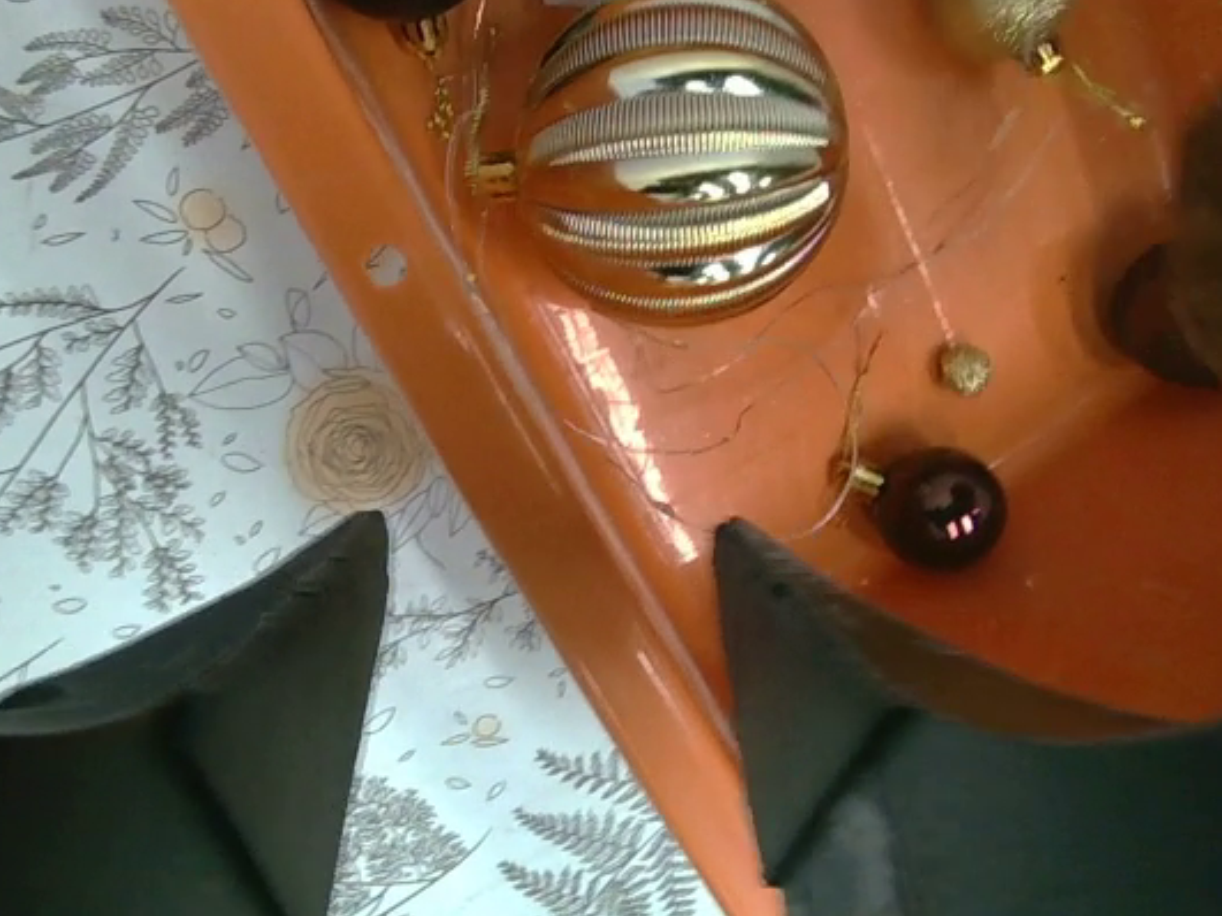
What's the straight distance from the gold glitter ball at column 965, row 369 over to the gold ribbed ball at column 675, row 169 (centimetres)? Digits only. 15.0
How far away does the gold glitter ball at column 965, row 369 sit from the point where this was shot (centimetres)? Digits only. 27.7
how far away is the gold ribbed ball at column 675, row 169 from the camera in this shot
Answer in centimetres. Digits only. 17.4
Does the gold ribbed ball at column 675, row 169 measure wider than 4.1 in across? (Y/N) N
